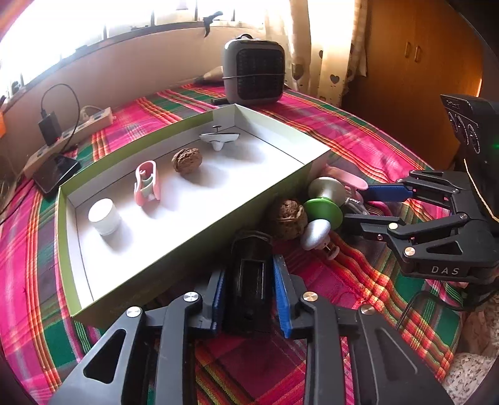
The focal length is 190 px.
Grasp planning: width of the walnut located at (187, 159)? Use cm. 2.9 cm
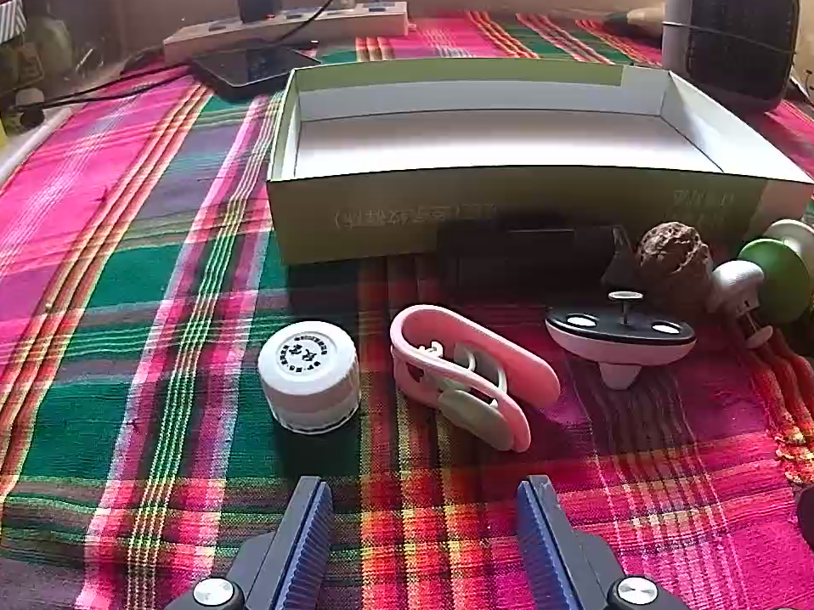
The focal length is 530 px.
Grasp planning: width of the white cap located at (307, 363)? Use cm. 2.5 cm
